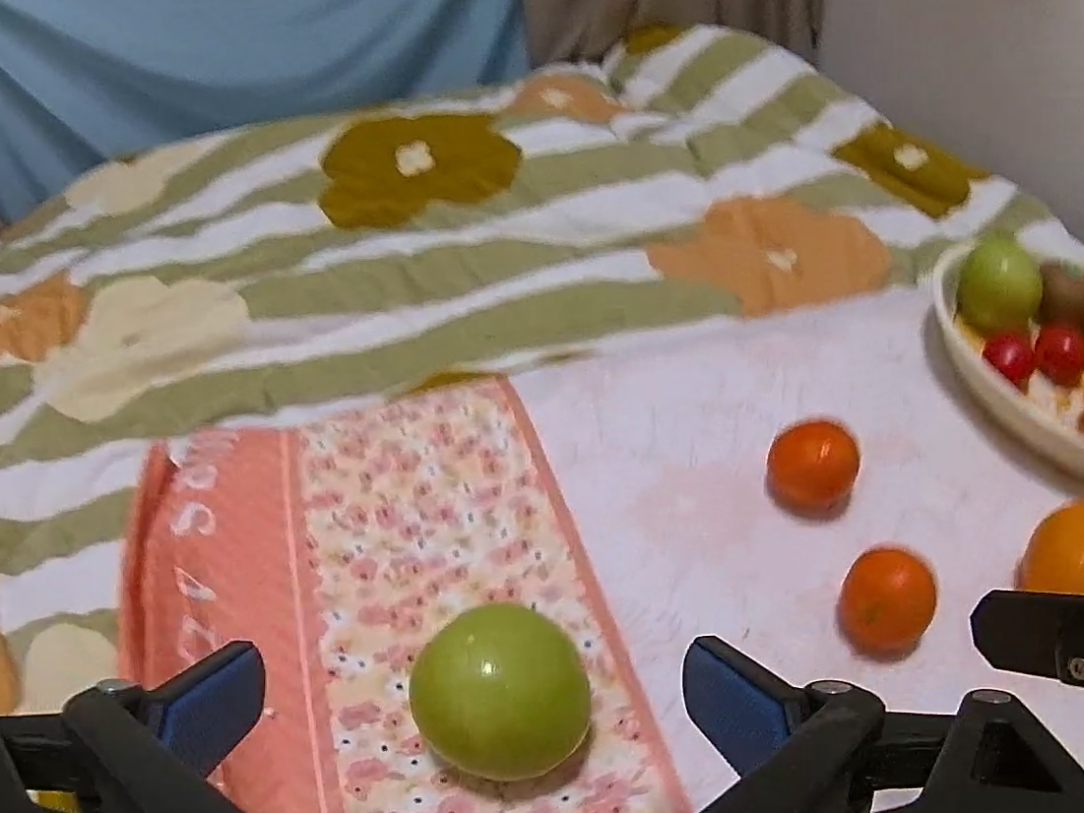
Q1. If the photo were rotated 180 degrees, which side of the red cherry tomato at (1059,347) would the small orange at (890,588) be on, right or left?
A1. Right.

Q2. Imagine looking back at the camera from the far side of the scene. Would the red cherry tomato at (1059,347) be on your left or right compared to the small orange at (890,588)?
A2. Left.

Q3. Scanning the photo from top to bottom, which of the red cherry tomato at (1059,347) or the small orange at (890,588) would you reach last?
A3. The small orange.

